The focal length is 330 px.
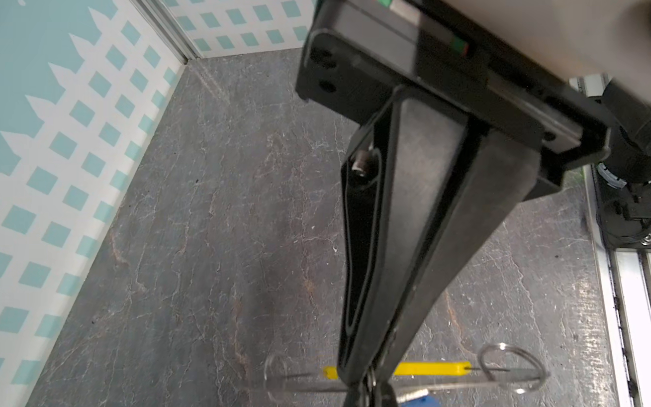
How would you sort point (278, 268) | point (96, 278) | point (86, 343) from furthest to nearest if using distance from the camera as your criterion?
point (96, 278)
point (86, 343)
point (278, 268)

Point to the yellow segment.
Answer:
(434, 370)

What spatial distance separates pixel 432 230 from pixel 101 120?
0.69 metres

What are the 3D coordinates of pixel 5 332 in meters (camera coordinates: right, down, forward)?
(-0.433, 0.167, 0.517)

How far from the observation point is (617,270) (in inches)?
12.46

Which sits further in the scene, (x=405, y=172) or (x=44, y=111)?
(x=44, y=111)

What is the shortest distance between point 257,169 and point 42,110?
1.051 feet

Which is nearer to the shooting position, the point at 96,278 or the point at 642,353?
the point at 642,353

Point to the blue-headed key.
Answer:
(418, 404)

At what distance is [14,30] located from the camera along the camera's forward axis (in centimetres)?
53.1

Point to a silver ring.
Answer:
[510,368]

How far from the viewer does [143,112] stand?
0.71 meters

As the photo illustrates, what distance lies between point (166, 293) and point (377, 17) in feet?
1.65

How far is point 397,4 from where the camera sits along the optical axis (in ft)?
0.29

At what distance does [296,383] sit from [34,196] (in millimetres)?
468

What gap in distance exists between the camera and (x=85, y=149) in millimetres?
613

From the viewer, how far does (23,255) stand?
53.6 centimetres

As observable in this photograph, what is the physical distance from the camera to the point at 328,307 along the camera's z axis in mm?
408

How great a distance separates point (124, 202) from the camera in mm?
616

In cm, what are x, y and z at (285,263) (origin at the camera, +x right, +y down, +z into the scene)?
(-5.0, 7.6, 45.6)
